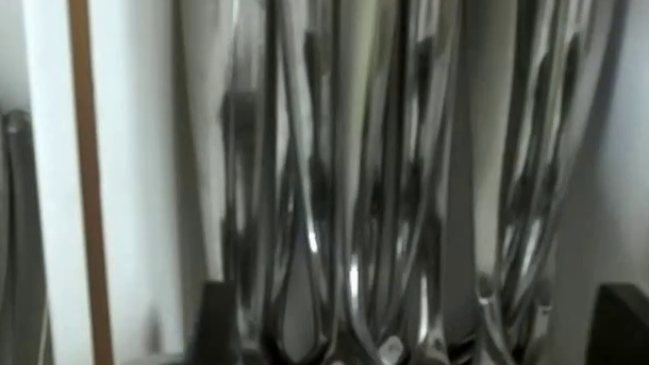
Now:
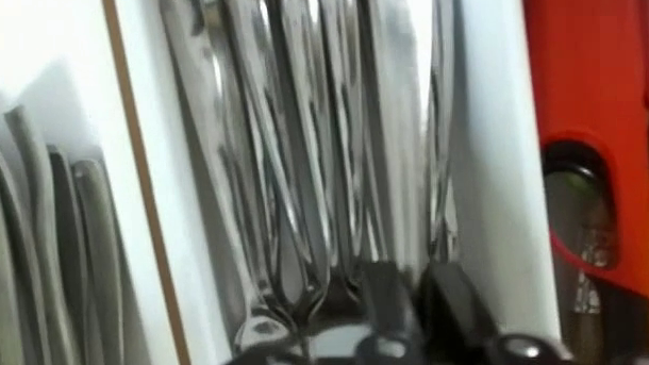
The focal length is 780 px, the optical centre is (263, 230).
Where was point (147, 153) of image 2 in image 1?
[99, 118]
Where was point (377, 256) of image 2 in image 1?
[426, 319]
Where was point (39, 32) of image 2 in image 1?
out of view
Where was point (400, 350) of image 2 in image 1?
on the gripper
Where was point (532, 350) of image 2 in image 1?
on the gripper
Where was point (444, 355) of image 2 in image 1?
on the gripper
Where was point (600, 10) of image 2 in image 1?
out of view
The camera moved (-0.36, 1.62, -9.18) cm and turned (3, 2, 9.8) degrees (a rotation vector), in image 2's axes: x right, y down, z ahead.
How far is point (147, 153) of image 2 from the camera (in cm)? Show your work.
Same point in image 1: (99, 118)
Lens distortion: small
With the camera's turn undone = (99, 118) rotated by (-3, -2, -9.8) degrees = (58, 190)
Shift in x = 58 - 147 = -89 px
Pixels from centre = 58 - 263 = -205 px
Depth = (focal length * move right - pixels from centre * move ahead) / shift = (780 * (-0.36) - (-205) * (-9.18)) / (-89) = (-280.8 - 1881.9) / (-89) = -2162.7 / (-89) = 24.3 cm
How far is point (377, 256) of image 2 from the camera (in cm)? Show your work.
Same point in image 1: (426, 319)
Lens distortion: small
With the camera's turn undone = (426, 319) rotated by (-3, -2, -9.8) degrees = (415, 333)
Shift in y = 333 - 256 = 77 px
Pixels from centre = 333 - 230 = 103 px
Depth = (focal length * move down - pixels from centre * move ahead) / shift = (780 * 1.62 - 103 * (-9.18)) / 77 = (1263.6 - (-945.54)) / 77 = 2209.14 / 77 = 28.7 cm
